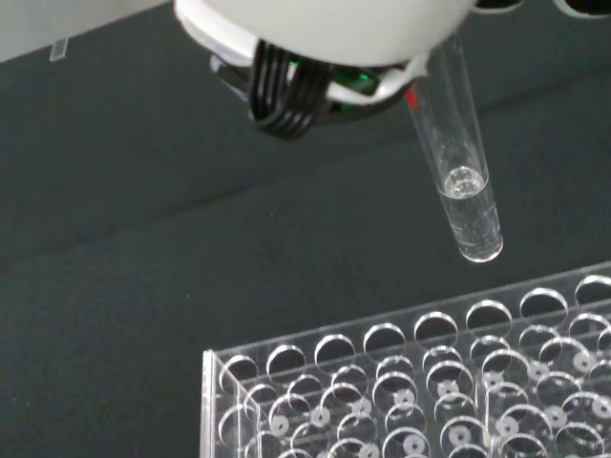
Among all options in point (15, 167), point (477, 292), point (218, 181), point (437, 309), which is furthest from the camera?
point (15, 167)

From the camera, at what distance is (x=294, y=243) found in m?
0.412

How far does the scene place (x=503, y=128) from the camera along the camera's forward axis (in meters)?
0.424

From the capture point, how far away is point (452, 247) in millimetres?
375

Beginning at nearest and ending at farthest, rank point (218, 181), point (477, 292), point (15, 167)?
1. point (477, 292)
2. point (218, 181)
3. point (15, 167)

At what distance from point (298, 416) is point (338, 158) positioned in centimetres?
20.5

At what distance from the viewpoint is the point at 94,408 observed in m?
0.375

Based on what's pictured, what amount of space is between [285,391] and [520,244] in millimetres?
169

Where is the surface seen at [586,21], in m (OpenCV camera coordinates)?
(0.221, -0.166, 0.468)

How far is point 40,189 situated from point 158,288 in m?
0.188

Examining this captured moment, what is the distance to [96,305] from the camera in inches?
16.80

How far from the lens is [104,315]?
419 millimetres

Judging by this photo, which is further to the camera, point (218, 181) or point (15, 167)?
point (15, 167)

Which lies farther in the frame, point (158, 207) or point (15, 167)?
point (15, 167)

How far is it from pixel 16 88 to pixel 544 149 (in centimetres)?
55.4

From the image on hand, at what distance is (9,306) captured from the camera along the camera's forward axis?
17.72 inches

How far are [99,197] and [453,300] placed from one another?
324 mm

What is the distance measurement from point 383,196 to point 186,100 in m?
0.236

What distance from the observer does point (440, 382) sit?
0.319 metres

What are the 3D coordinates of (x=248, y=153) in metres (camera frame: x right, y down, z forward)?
(-0.049, -0.064, 0.483)

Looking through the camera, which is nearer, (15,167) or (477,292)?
(477,292)

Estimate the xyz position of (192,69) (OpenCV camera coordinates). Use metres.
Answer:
(-0.115, -0.159, 0.580)

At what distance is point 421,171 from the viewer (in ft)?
1.379
